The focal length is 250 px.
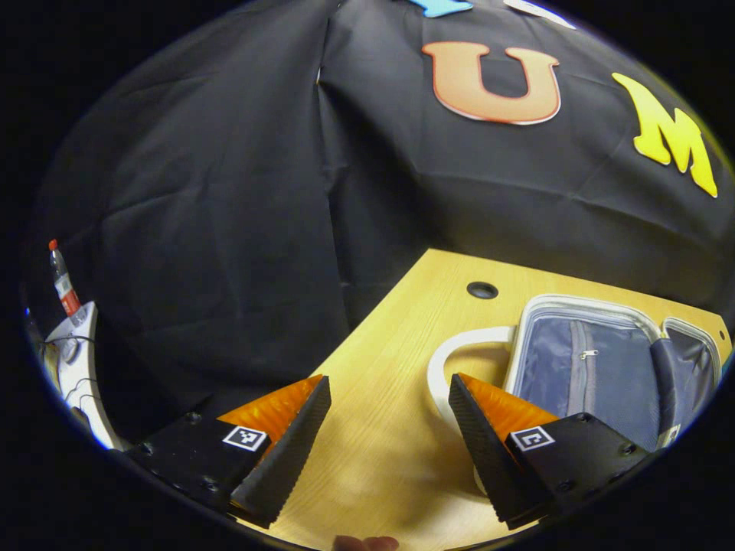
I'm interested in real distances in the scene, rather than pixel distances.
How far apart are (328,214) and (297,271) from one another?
0.16 meters

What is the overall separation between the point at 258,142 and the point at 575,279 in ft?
2.32

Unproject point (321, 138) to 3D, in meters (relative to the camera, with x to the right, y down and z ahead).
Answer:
(-0.107, -0.329, 0.436)

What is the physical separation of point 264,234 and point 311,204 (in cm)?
12.2

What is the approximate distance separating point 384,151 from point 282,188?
224 mm

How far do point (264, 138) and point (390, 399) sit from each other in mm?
532

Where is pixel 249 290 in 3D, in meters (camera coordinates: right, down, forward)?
(-0.265, 0.036, 0.498)

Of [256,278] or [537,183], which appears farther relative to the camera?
[256,278]

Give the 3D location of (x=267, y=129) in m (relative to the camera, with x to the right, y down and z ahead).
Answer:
(-0.216, -0.334, 0.379)

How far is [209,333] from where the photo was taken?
18.89 inches

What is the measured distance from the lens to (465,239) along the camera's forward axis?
45.2 cm

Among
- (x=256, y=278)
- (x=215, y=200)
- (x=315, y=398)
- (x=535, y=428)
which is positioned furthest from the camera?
(x=256, y=278)

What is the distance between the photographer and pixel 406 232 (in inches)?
19.98

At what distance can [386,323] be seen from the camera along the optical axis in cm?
24.9

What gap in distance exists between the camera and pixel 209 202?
393 millimetres

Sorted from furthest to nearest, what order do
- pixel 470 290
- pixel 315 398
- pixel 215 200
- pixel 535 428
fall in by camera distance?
pixel 215 200 > pixel 470 290 > pixel 315 398 > pixel 535 428

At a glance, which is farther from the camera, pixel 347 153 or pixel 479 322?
pixel 347 153

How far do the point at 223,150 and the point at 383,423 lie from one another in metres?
0.55

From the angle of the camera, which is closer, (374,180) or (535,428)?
(535,428)

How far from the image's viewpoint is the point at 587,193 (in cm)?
27.6

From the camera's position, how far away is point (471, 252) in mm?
459

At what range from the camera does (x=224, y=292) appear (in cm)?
47.5

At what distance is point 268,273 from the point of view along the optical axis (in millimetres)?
503
